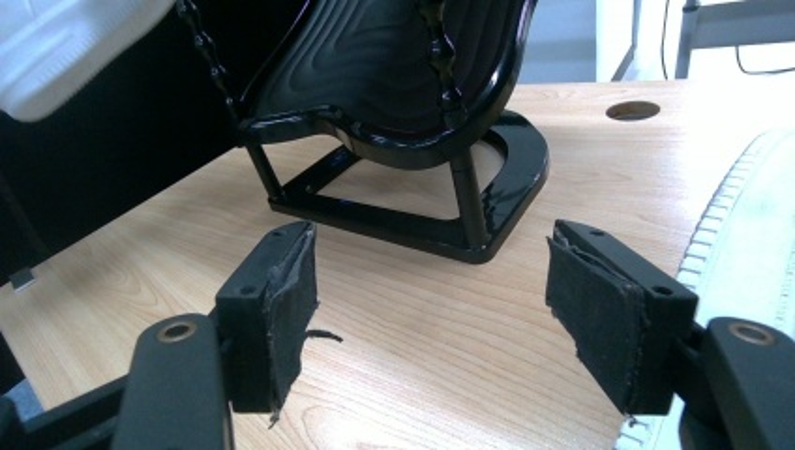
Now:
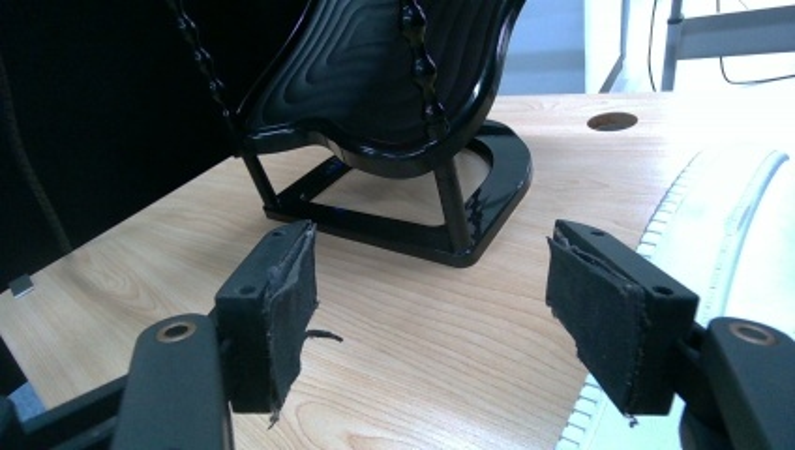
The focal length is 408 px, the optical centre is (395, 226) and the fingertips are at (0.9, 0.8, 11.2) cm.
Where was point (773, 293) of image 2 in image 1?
out of view
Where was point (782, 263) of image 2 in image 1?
out of view
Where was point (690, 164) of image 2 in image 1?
[745, 153]
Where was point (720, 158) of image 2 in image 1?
[780, 146]
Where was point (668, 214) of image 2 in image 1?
[724, 210]
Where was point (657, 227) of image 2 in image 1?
[711, 225]
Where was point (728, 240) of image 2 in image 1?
out of view
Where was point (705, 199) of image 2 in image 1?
[767, 194]
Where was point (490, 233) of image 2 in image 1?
[506, 228]
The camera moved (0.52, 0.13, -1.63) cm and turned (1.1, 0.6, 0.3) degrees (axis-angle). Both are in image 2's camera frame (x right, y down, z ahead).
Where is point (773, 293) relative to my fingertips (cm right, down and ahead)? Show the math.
In image 1: out of view, so can't triangulate
Depth: about 12.5 cm
Right of the camera = (x - centre x) * depth / focal length = (773 - 395) * 12.5 / 408 = 11.6 cm
Down from the camera = (y - centre y) * depth / focal length = (293 - 226) * 12.5 / 408 = 2.1 cm
From the fingertips = (right, down, depth) - fingertips = (11.6, 2.1, 12.5) - (0.9, 0.8, 11.2) = (10.7, 1.3, 1.3) cm
Would closing now pinch that exact spot? no
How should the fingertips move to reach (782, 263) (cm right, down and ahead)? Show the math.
In image 1: out of view, so can't triangulate
Depth: about 13.0 cm
Right of the camera: about 12.5 cm
Down from the camera: about 1.2 cm
From the fingertips = (right, down, depth) - fingertips = (12.5, 1.2, 13.0) - (0.9, 0.8, 11.2) = (11.6, 0.4, 1.8) cm
Would closing now pinch that exact spot? no
